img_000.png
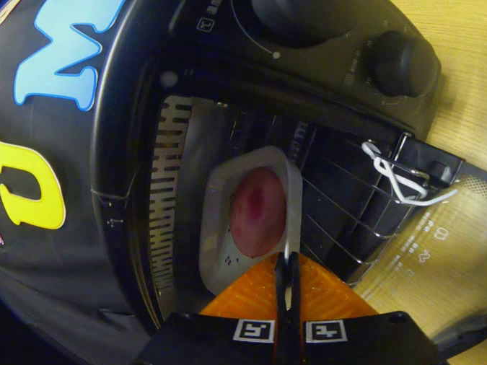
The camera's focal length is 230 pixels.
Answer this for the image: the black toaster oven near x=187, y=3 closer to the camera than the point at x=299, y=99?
yep

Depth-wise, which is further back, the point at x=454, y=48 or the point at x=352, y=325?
the point at x=454, y=48

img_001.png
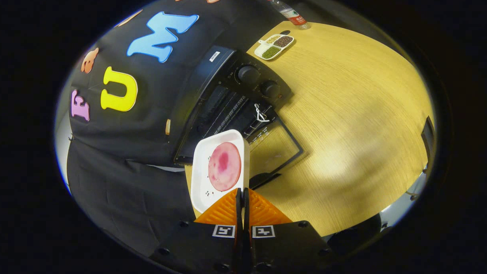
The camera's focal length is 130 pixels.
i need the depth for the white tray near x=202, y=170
22.3 centimetres

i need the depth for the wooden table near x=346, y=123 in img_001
17.8 centimetres

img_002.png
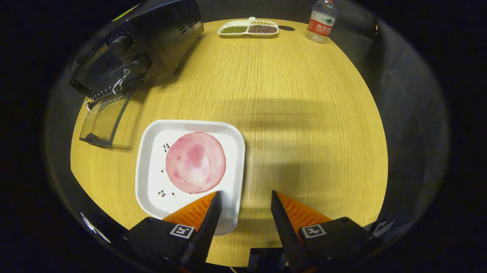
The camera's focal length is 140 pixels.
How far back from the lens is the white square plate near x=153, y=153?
16.3 centimetres

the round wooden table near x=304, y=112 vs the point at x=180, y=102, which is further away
the point at x=180, y=102

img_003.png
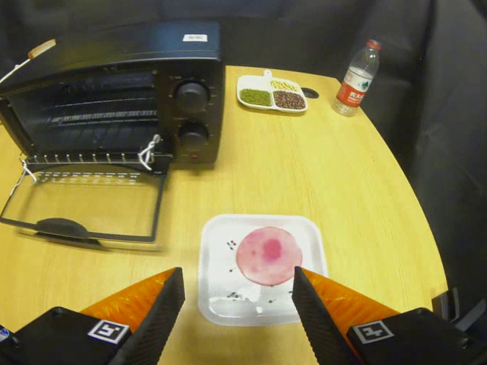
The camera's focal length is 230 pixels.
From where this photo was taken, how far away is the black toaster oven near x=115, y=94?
36.1 centimetres

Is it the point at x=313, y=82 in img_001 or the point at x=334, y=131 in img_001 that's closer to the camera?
the point at x=334, y=131 in img_001

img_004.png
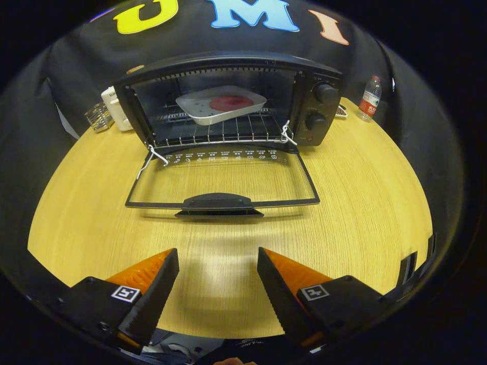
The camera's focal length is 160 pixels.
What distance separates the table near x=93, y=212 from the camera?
19.1 centimetres

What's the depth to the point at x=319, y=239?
18.9 centimetres

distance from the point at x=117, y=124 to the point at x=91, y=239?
33.5 centimetres

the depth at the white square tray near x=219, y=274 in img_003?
24.3 centimetres

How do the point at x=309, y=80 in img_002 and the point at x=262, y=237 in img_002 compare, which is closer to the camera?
the point at x=262, y=237 in img_002

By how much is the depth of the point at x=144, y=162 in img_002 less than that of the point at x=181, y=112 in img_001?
11.2 centimetres

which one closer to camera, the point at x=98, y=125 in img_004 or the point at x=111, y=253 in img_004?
the point at x=111, y=253 in img_004

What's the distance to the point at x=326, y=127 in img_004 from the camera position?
23.7 centimetres

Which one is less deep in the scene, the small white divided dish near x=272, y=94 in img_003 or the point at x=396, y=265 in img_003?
the point at x=396, y=265 in img_003

